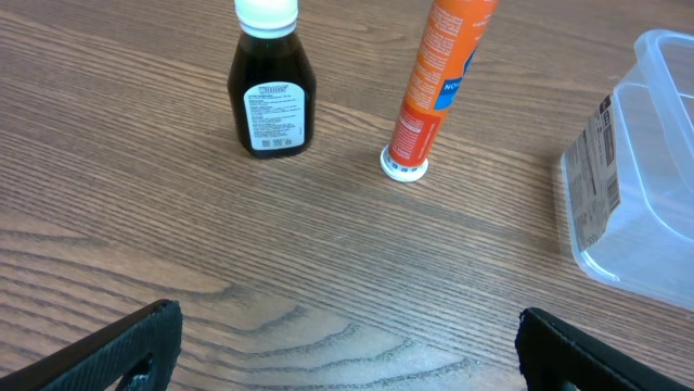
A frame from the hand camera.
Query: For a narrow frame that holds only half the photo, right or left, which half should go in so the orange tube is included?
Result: right
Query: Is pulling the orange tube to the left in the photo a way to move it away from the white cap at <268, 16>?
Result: no
